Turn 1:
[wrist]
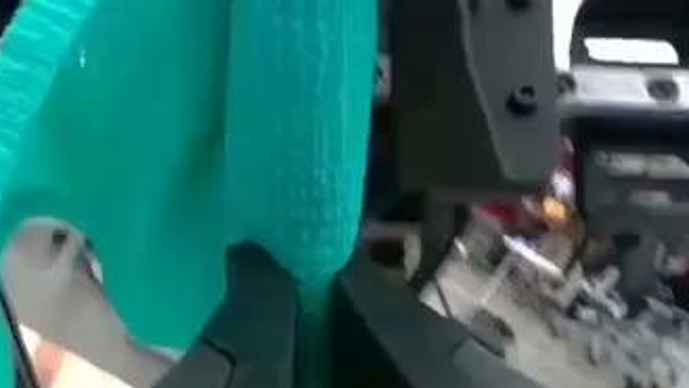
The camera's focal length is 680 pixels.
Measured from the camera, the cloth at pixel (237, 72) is 104 mm away.
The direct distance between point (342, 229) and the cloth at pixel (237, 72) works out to 29 mm.
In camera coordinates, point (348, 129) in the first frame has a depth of 102 mm.
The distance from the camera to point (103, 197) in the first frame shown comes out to 124 mm.
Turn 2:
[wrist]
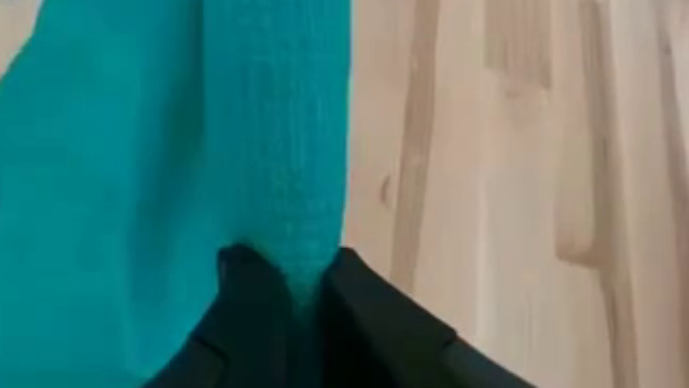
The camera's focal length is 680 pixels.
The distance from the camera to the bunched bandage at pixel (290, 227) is 101 mm.
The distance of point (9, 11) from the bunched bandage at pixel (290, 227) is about 250 mm.
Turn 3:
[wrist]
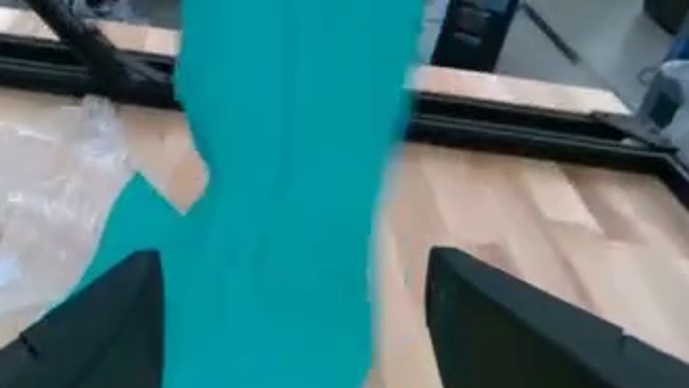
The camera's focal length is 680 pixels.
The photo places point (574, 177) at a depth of 634 mm.
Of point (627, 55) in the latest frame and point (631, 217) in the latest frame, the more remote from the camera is point (627, 55) in the latest frame.
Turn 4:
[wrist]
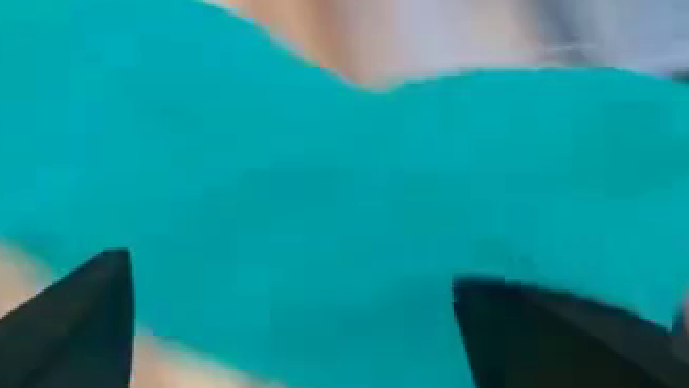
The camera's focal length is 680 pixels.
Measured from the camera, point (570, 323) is 82 mm away.
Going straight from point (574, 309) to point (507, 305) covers 9 mm.
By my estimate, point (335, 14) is 462 mm from the camera.
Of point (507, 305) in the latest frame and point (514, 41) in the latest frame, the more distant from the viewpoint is point (514, 41) in the latest frame.
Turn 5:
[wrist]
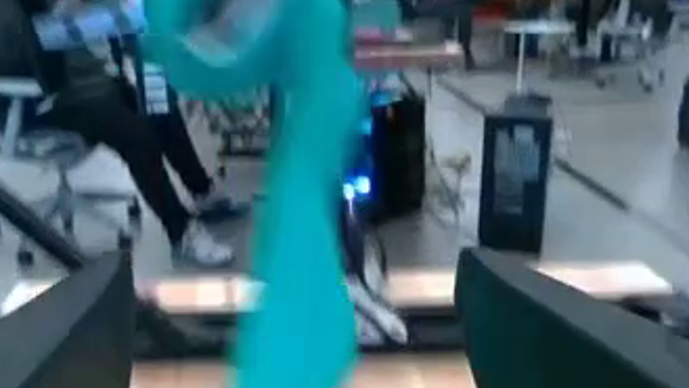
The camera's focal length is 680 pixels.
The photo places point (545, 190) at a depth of 2655 mm.
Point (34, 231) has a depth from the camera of 598 mm.
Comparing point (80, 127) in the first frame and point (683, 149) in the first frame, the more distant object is point (683, 149) in the first frame.
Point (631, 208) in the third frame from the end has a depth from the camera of 609 mm.
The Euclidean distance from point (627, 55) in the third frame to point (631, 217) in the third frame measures 2948 mm.
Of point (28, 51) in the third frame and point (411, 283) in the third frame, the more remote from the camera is point (28, 51) in the third frame.
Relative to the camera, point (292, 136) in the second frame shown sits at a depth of 102 mm.
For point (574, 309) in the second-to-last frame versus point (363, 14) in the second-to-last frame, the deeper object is point (363, 14) in the second-to-last frame.
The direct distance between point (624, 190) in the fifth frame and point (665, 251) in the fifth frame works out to 714 mm.
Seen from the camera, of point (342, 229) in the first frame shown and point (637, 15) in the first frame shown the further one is point (637, 15) in the first frame shown.
